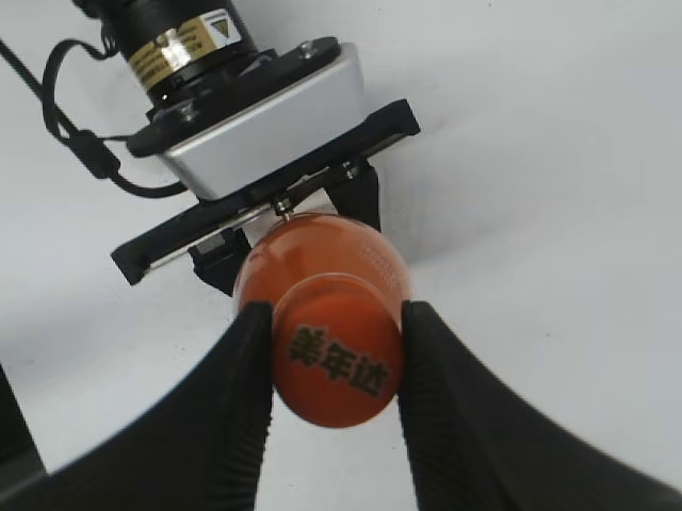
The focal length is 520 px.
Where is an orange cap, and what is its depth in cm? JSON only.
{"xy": [337, 362], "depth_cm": 11.1}
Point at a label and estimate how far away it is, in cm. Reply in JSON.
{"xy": [209, 32], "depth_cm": 24.1}
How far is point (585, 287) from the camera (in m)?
0.37
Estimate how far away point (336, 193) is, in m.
0.28
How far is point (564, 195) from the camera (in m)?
0.36
